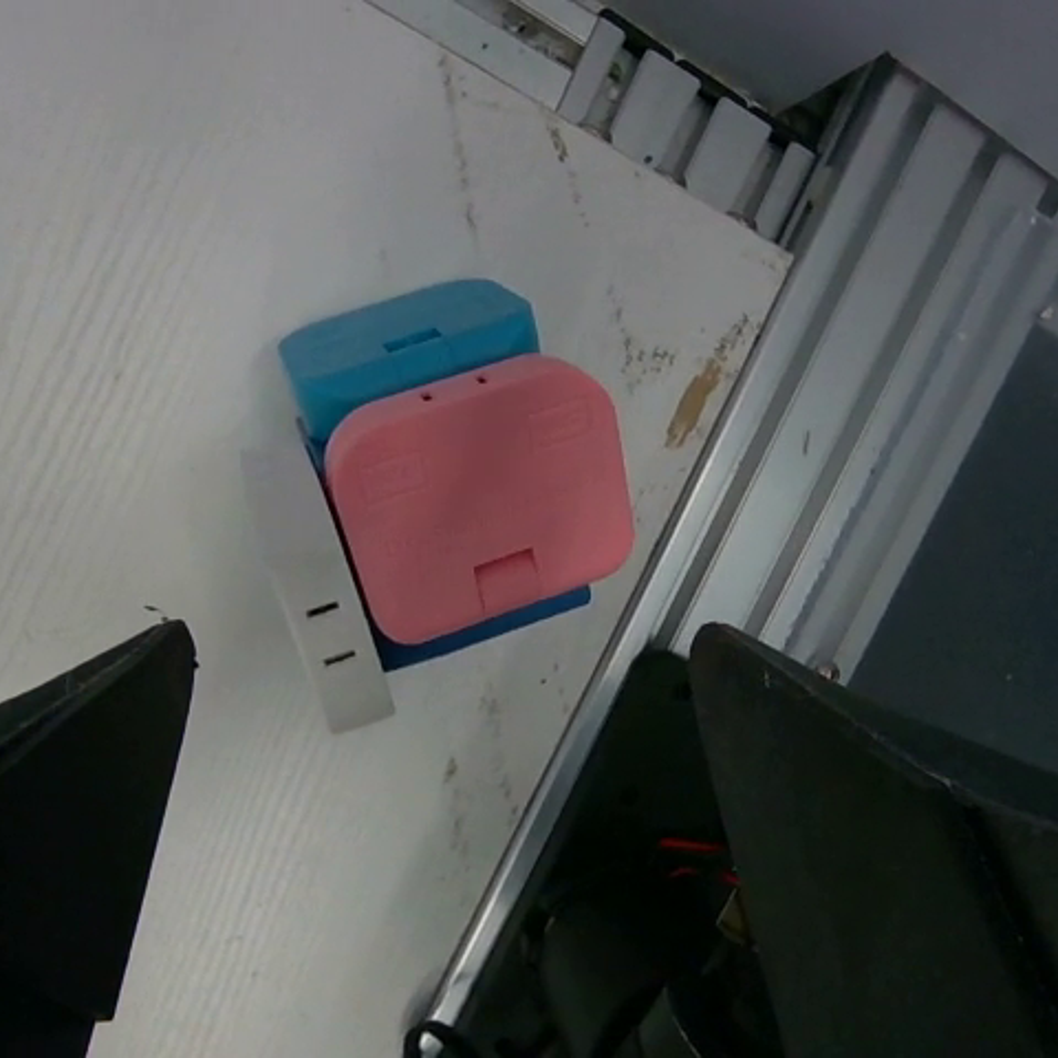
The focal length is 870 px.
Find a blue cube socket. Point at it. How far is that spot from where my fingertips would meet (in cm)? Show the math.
Where the fingertips would meet: at (441, 647), depth ≈ 14.9 cm
Blue cube socket: at (415, 340), depth ≈ 22.0 cm
Ahead = object depth - fingertip depth = 22.0 - 14.9 = 7.1 cm
Right of the fingertips ≈ -0.7 cm
Down from the fingertips ≈ -6.9 cm
Straight-line distance = √(ahead² + right² + down²) = √(7.1² + (-0.7)² + (-6.9)²) = 9.9 cm
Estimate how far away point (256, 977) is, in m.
0.290
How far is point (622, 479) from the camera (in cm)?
19.5
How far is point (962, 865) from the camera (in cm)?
7.2
